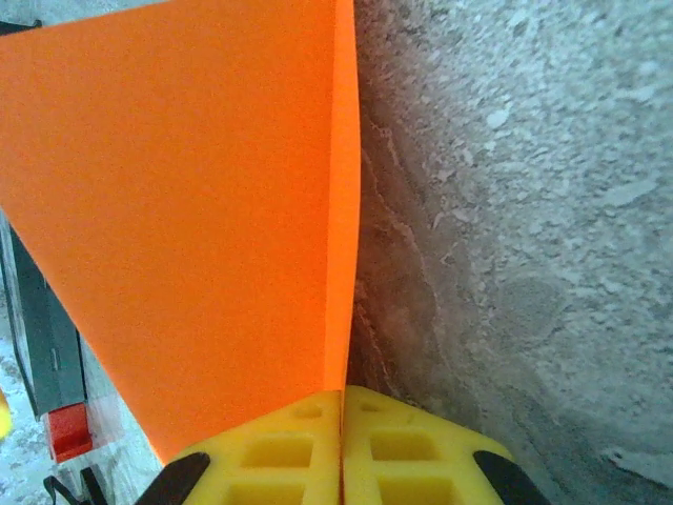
Q1. sideways and vertical correction to aim the gripper at the orange sheet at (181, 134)? No need to be exact.
A1. left: 0.04 m and up: 0.05 m

Q2. Along the gripper's pointing direction, would the orange sheet lie beyond a 0.08 m advance? True or false?
A2. false

